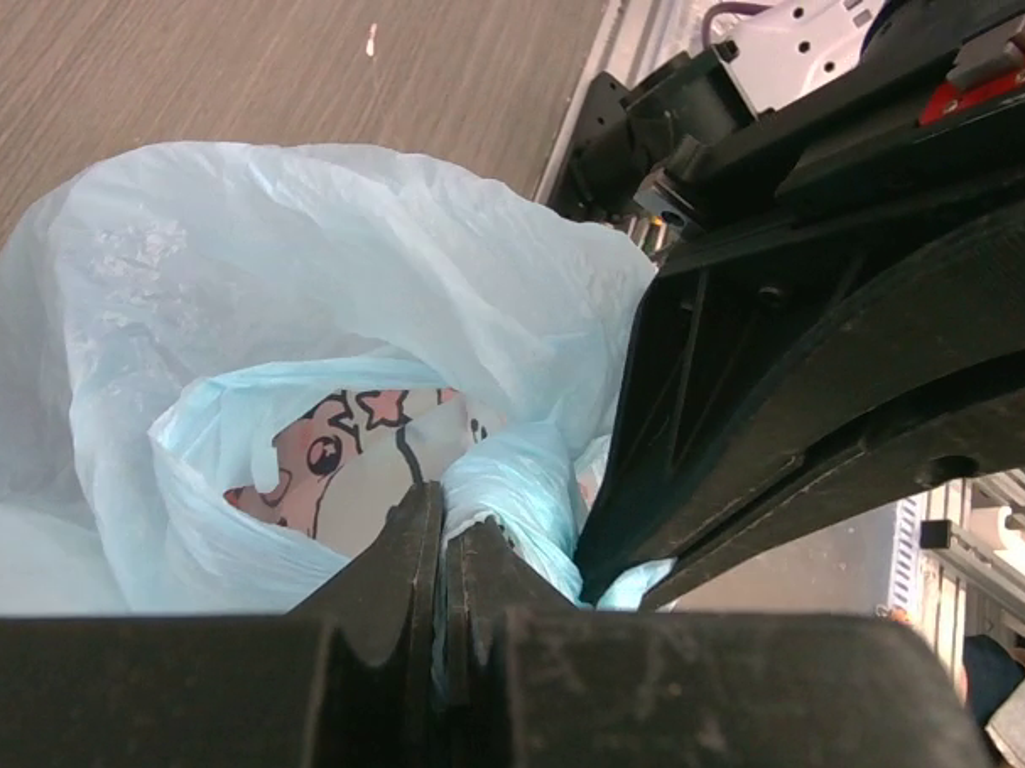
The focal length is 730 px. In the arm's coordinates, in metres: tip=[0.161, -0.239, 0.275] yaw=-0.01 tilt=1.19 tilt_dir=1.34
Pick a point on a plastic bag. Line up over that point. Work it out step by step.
Plastic bag: at (230, 279)
Spot straight below the gripper: (201, 559)
Offset right in the picture ≈ -0.029 m, after correcting for the viewing angle (in raw pixels, the point is right of the landing spot)
Offset up in the picture ≈ 0.077 m
Picture right, in the arm's axes = (cos(yaw), sin(yaw)) = (cos(-0.01), sin(-0.01)) = (1.000, -0.010)
Picture up, in the arm's axes = (-sin(yaw), cos(yaw)) = (0.010, 1.000)
Move = offset right * picture right + offset up * picture up = -0.029 * (1.000, -0.010) + 0.077 * (0.010, 1.000) = (-0.028, 0.077) m
Target = tip + move = (0.161, -0.239) + (-0.028, 0.077) = (0.133, -0.162) m
Length of the move = sqrt((-0.028)^2 + 0.077^2) = 0.082 m
Lined up before the move (within 0.02 m)? 0.082 >= 0.02, so no
